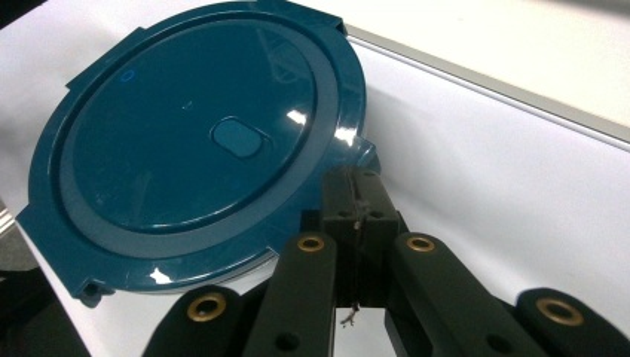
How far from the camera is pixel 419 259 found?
0.213 ft

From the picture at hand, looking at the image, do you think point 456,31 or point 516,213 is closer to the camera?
point 516,213

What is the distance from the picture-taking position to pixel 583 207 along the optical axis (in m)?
0.154

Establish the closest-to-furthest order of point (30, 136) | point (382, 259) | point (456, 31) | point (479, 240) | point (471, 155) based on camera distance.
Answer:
point (382, 259) < point (479, 240) < point (471, 155) < point (456, 31) < point (30, 136)

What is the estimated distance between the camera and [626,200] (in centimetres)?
15.2

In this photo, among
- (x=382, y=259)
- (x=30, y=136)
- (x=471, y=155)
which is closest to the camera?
(x=382, y=259)

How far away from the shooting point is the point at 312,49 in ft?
0.437

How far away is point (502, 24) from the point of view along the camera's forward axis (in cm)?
20.1

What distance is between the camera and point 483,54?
193 mm

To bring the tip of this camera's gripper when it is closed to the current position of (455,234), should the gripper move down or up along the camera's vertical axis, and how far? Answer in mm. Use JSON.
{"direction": "down", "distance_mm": 21}

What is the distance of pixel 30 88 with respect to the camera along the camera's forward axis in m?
0.281

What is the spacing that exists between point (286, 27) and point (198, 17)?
0.052 metres

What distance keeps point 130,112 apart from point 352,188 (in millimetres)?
105

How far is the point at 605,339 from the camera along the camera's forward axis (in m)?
0.049

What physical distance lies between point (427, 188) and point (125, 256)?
0.141 m

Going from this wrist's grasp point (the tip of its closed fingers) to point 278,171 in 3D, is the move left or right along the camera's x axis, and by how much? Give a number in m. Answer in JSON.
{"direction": "left", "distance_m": 0.020}

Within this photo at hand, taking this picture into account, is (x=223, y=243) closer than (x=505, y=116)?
Yes

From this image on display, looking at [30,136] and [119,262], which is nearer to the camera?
[119,262]

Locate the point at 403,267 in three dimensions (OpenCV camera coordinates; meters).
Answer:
(0.018, 0.018, 0.065)

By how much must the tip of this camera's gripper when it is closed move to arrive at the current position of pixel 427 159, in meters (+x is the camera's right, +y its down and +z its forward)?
(0.054, -0.017, 0.068)

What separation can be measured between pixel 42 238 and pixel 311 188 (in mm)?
89

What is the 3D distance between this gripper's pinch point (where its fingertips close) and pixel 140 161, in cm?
7.3

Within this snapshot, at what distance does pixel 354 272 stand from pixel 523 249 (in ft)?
0.378

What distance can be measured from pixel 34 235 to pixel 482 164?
0.196 metres

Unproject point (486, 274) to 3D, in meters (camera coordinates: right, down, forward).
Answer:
(0.079, 0.044, 0.147)

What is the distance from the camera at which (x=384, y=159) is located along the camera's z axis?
186mm

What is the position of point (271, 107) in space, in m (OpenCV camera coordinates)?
(-0.016, -0.025, 0.116)
